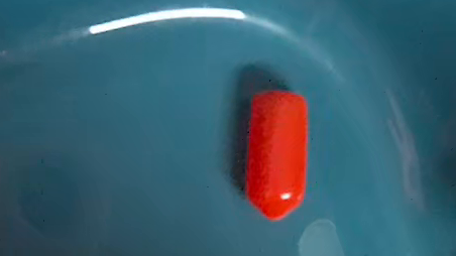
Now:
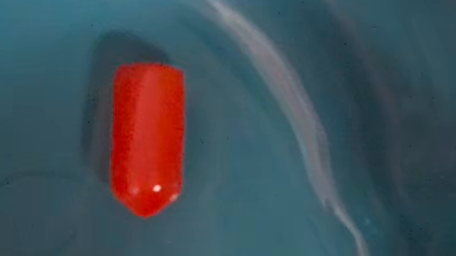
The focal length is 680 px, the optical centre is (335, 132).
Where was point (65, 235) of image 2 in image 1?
[201, 236]
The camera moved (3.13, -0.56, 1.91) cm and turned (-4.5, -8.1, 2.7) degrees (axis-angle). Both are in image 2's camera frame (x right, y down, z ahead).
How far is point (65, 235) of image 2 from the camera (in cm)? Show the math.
Same point in image 1: (201, 236)
Lens distortion: small, but non-square pixels can throw off triangulation
Depth by eye ≈ 9.2 cm
